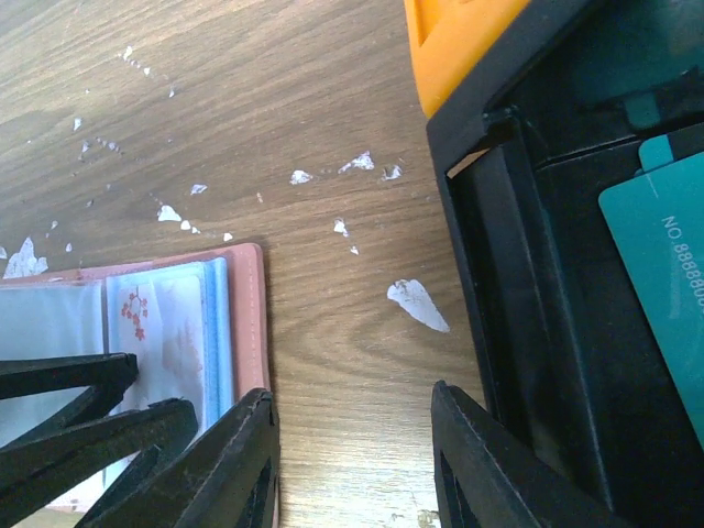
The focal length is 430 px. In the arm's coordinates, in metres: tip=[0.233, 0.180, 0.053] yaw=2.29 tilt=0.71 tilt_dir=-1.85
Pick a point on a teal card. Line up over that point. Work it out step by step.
Teal card: pixel (653, 211)
Going straight down, the gripper lands at: (415, 385)
Offset right in the picture ≈ 0.065 m
Offset up in the picture ≈ 0.047 m
Picture right, in the arm's axes = (cos(yaw), sin(yaw)) = (cos(2.29), sin(2.29)) = (-0.659, 0.752)
Picture up, in the arm's axes = (-sin(yaw), cos(yaw)) = (-0.752, -0.659)
Move = offset right × picture right + offset up × picture up = 0.065 × (-0.659, 0.752) + 0.047 × (-0.752, -0.659) = (-0.078, 0.018) m
Goal = tip + move = (0.233, 0.180) + (-0.078, 0.018) = (0.155, 0.198) m
Length of the move = √((-0.078)² + 0.018²) = 0.080 m
Lined up already (within 0.02 m)? 0.080 ≥ 0.02, so no
